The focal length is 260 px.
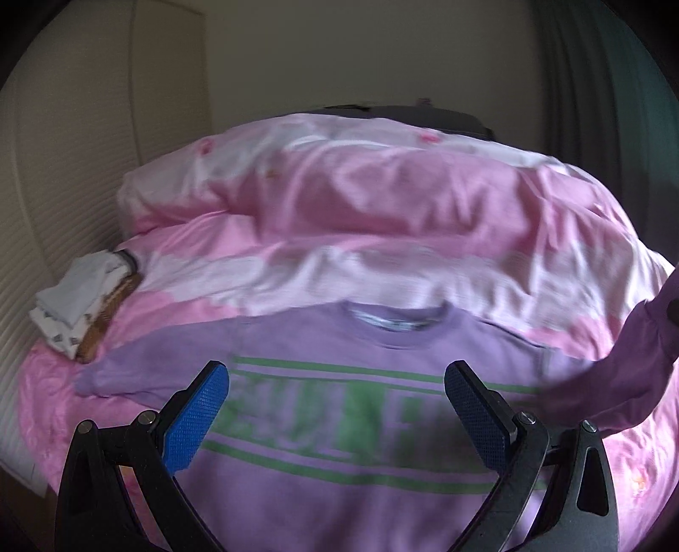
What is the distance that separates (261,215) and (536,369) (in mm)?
536

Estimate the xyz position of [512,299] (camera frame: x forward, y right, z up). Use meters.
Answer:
(0.311, 0.254, -0.018)

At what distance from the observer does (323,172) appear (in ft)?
1.460

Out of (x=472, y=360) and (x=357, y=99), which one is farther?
(x=357, y=99)

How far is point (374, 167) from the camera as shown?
0.430 m

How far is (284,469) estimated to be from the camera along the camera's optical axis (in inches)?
6.95

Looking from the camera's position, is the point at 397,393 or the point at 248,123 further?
the point at 248,123

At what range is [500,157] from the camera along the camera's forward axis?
45.2 centimetres

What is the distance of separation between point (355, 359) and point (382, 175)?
0.319 metres

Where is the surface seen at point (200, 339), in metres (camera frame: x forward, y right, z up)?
(0.296, -0.174, -0.068)

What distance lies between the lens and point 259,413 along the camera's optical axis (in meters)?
0.219

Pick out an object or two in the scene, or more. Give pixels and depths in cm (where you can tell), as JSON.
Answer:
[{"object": "purple sweatshirt", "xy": [339, 369], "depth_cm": 25.8}, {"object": "white wardrobe", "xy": [85, 149]}, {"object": "pink duvet", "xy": [382, 212], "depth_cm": 41.2}]

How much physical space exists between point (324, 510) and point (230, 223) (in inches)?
20.64

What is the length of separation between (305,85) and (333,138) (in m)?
1.783

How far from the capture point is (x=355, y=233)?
442 mm

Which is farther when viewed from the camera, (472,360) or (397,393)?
(472,360)

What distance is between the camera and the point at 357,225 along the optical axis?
43.6cm

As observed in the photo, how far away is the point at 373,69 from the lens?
1526 millimetres
